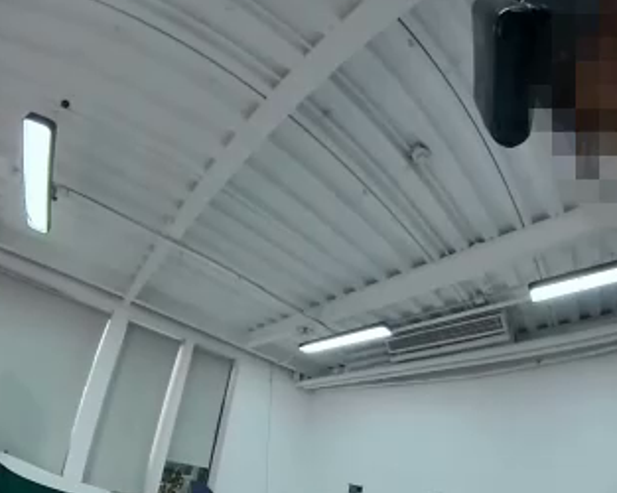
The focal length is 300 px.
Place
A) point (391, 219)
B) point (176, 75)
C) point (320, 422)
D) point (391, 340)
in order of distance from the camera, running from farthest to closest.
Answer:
point (320, 422)
point (391, 340)
point (391, 219)
point (176, 75)

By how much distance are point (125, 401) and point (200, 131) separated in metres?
3.06

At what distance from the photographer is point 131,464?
241.8 centimetres

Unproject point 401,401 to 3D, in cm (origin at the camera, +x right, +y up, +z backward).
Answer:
(132.2, -196.8, -364.9)

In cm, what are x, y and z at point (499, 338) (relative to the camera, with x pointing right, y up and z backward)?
(189.3, -75.7, -270.2)

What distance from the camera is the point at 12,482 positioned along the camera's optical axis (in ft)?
3.69

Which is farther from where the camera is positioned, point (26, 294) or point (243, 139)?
point (26, 294)

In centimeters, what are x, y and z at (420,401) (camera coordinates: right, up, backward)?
(152.8, -187.0, -348.3)

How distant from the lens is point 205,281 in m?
3.13

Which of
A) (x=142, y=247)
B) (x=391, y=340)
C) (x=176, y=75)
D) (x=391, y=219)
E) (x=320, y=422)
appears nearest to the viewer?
(x=176, y=75)

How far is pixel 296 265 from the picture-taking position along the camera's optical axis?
2805 mm

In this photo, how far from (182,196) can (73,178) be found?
936mm

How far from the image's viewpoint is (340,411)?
13.608ft

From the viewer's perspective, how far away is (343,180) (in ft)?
6.85

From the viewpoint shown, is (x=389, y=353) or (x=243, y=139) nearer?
(x=243, y=139)

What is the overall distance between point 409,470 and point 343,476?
99.2 centimetres

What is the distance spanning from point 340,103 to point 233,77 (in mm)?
571

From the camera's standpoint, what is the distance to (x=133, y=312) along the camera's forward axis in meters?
3.33

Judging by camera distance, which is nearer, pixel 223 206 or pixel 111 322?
pixel 223 206

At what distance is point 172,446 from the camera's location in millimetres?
2884

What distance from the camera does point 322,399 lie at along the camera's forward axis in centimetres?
450.9

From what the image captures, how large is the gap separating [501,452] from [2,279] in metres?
5.94

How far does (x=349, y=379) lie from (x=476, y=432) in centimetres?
179.8
